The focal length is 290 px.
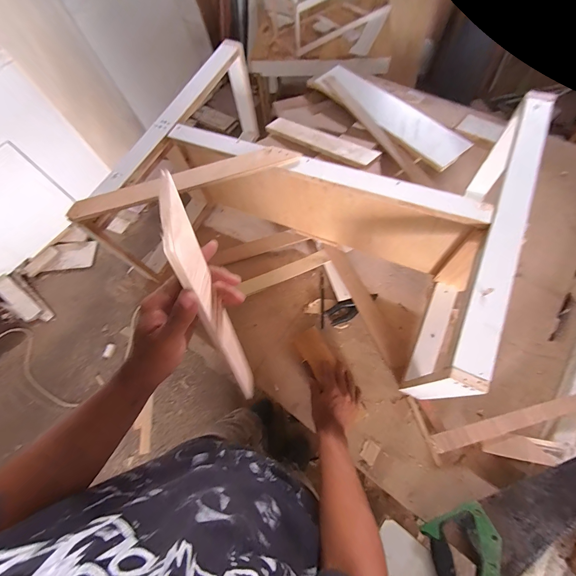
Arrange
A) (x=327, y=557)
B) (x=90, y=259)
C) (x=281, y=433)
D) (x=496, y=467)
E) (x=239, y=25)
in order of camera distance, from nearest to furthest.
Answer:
(x=327, y=557) < (x=496, y=467) < (x=281, y=433) < (x=90, y=259) < (x=239, y=25)

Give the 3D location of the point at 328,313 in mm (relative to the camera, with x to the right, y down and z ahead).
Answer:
(104, 65, 750)

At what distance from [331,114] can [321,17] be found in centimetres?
99.5

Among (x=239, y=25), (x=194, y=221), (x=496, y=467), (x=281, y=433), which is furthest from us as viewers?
(x=239, y=25)

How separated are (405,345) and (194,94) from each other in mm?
787

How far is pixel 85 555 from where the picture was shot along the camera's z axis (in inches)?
9.18

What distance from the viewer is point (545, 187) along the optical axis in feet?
2.81

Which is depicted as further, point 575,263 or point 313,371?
point 575,263

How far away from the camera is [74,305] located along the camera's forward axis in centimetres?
161.4

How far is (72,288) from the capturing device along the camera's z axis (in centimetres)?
162.4

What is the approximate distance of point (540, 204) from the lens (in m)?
0.84

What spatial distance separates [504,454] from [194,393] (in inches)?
47.48

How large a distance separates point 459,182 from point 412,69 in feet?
6.26

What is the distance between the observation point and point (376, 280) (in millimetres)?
782

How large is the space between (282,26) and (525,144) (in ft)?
5.17

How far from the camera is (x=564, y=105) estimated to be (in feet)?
5.64

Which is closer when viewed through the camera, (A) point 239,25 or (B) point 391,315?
(B) point 391,315

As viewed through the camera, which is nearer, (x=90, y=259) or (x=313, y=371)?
(x=313, y=371)

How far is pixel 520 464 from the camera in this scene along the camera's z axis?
1.859ft

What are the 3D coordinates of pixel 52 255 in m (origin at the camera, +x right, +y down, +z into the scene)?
(-1.349, -0.185, 1.660)

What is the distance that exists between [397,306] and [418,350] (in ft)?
0.45

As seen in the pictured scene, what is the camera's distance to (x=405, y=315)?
745mm

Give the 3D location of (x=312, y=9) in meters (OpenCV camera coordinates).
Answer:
(0.128, -1.456, 1.516)
